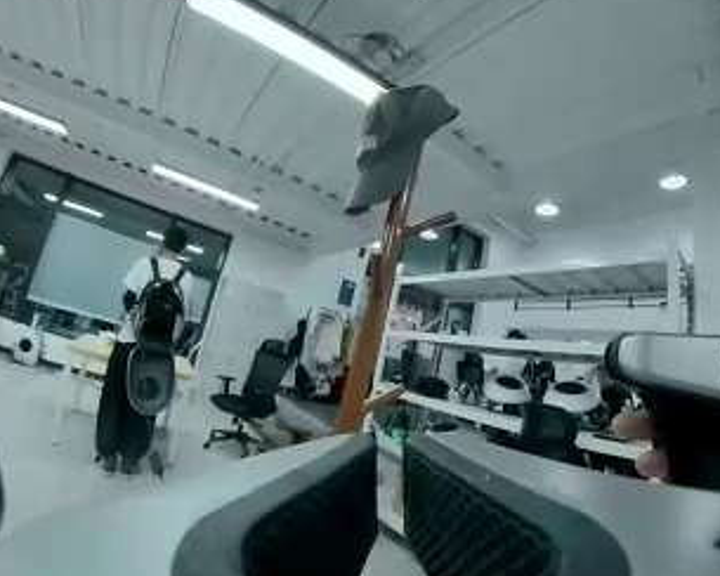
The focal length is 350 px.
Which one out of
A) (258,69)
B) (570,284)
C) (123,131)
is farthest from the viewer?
(123,131)

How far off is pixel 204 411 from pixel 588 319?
22.890 ft

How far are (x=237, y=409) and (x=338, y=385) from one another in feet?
8.58

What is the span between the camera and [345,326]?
233.30 inches

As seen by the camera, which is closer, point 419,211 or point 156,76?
point 156,76

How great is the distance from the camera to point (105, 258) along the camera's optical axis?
446.2 cm

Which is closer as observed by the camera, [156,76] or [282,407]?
[156,76]

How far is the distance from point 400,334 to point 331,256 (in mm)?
3486

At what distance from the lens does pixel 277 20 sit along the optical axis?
4.458 ft

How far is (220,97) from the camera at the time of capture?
2585 millimetres

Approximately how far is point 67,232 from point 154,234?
123.4cm

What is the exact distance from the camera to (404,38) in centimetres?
170.0

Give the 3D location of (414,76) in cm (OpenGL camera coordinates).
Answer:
(32.2, 130.7, -196.9)

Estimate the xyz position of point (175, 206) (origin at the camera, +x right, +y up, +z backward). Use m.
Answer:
(-2.732, 1.171, -4.921)

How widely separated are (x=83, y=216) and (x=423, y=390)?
5.00 meters

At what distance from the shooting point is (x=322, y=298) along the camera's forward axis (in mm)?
5924

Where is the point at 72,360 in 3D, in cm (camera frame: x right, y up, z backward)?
(-226.1, -59.0, -240.8)

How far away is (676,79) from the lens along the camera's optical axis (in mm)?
1342

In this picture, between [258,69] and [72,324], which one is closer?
[258,69]

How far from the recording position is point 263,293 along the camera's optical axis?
5.18 m

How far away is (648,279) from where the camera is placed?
5.187 ft

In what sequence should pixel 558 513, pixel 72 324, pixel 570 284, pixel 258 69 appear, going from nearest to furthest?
pixel 558 513 < pixel 570 284 < pixel 258 69 < pixel 72 324

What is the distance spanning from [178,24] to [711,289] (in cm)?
352.0
